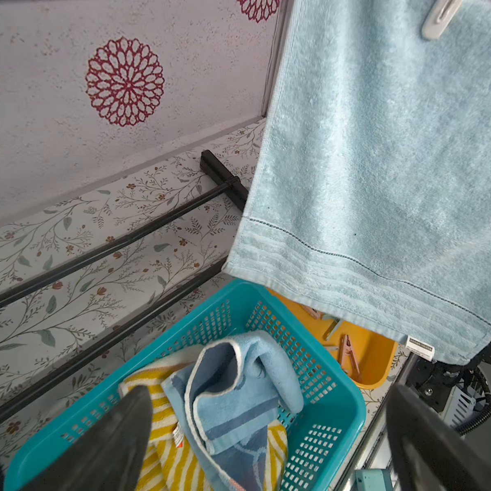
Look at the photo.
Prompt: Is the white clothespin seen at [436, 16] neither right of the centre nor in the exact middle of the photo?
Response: No

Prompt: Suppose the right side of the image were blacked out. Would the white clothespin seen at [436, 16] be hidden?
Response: Yes

